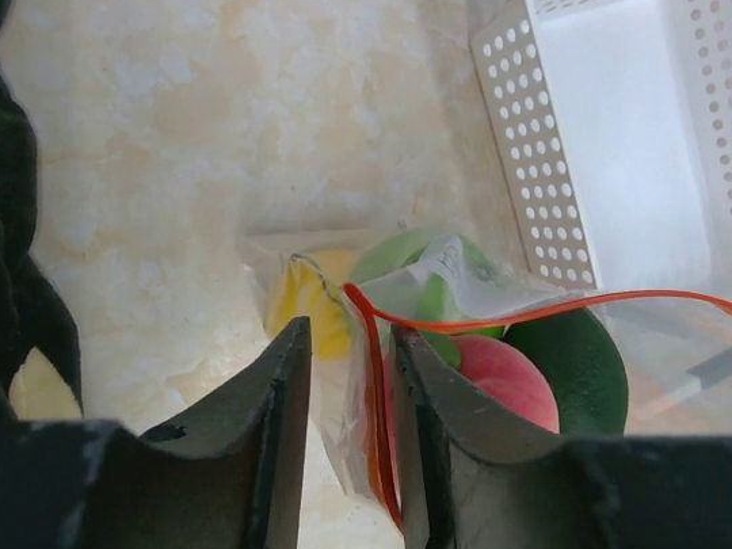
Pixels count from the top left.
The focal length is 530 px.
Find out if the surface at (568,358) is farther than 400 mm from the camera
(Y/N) N
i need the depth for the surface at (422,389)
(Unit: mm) The surface at (422,389) lies at roughly 96 mm from the camera.
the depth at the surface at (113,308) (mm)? Seen from the camera, the surface at (113,308) lies at a depth of 327 mm.
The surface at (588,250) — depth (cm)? In camera coordinates, the surface at (588,250) has a depth of 33.4 cm.
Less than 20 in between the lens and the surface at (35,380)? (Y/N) Y
